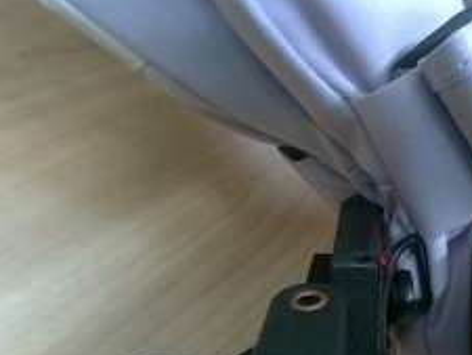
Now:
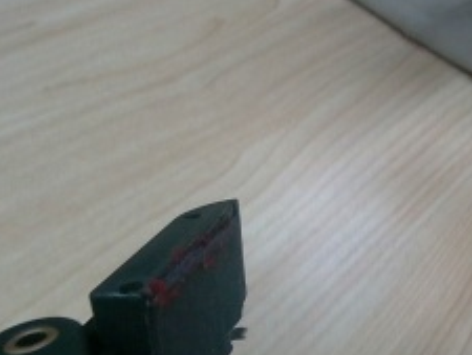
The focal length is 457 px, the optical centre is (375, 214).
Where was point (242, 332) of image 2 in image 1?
out of view
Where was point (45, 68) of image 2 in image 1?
[14, 19]
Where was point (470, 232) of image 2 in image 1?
hidden
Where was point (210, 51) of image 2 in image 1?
hidden
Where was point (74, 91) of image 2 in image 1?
[58, 65]
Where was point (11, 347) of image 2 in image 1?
on the gripper
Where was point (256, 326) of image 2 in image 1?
out of view
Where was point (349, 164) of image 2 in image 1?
hidden
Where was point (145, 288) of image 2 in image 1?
on the gripper
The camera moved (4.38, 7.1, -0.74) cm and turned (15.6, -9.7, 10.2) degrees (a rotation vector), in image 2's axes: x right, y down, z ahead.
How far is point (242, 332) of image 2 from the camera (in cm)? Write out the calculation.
In image 1: out of view, so can't triangulate
Estimated depth ≈ 14.5 cm
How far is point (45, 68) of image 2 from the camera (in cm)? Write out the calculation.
In image 1: (14, 19)
Lens distortion: too large to triangulate
Estimated depth ≈ 21.8 cm
